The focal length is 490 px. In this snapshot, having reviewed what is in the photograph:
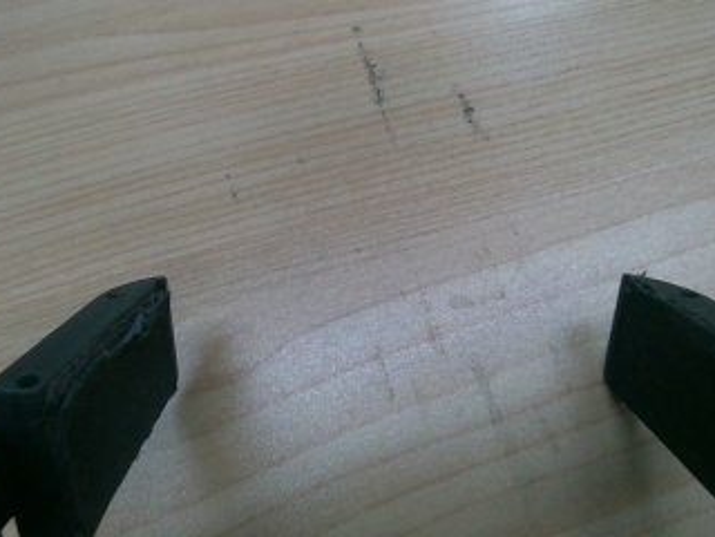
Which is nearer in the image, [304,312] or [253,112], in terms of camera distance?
[304,312]

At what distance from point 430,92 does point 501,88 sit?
1.9 cm

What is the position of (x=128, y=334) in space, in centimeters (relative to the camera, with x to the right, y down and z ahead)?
(-3.5, 1.0, 7.3)

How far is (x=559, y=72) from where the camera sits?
0.430ft

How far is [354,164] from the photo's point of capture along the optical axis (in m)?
0.124

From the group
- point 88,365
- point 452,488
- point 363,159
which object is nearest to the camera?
point 88,365

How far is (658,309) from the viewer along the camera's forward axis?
0.250ft

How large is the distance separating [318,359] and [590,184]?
7.7 centimetres

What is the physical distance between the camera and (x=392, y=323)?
0.108m

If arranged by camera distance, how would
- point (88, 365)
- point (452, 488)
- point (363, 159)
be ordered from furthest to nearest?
point (363, 159)
point (452, 488)
point (88, 365)

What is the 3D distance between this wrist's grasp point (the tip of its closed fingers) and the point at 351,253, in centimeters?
1.3

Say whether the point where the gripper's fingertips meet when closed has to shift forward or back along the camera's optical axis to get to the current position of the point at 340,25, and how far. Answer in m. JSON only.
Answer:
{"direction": "forward", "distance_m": 0.028}

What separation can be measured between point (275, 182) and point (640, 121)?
0.093 metres

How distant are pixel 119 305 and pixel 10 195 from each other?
0.257 feet

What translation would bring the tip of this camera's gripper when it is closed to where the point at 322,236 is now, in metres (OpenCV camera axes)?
(-0.013, -0.015, 0.003)

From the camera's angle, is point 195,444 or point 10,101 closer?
point 195,444

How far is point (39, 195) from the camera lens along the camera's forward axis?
125mm

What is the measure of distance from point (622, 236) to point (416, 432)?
0.065 metres

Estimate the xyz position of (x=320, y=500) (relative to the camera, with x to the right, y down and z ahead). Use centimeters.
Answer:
(-0.7, 4.6, 9.6)

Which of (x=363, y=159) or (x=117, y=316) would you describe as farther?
(x=363, y=159)

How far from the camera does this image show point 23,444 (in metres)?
0.057

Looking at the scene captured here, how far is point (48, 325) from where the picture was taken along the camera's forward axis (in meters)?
0.112

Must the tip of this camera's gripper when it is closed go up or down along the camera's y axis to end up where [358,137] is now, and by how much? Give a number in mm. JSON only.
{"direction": "up", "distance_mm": 42}

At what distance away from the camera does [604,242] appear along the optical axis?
113 millimetres

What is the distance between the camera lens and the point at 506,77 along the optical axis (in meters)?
0.132

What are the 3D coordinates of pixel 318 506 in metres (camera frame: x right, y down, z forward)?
(-0.008, 0.047, 0.095)

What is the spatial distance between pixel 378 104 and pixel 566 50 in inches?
2.11
